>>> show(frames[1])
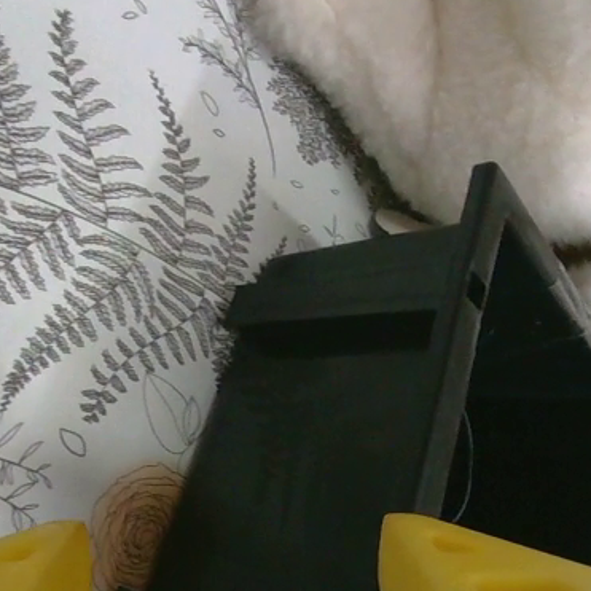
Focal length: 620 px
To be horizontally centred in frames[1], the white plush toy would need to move left.
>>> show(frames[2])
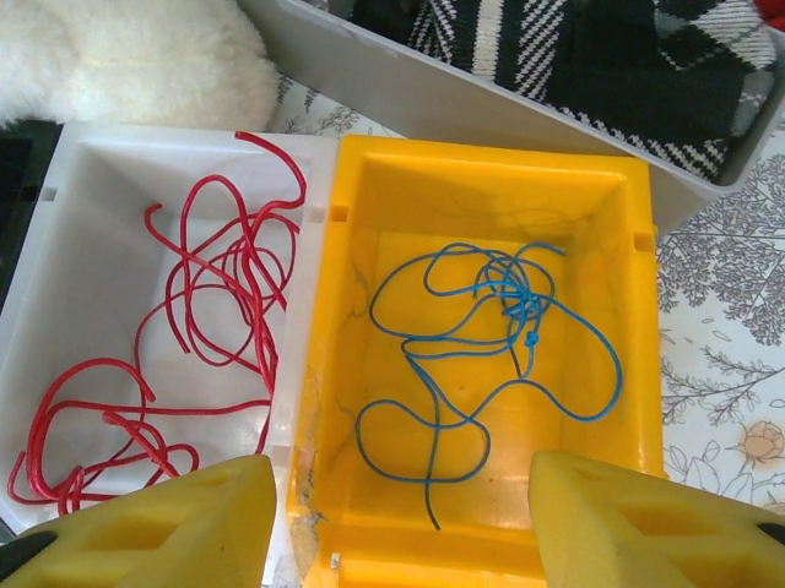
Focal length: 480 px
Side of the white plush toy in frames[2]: left.
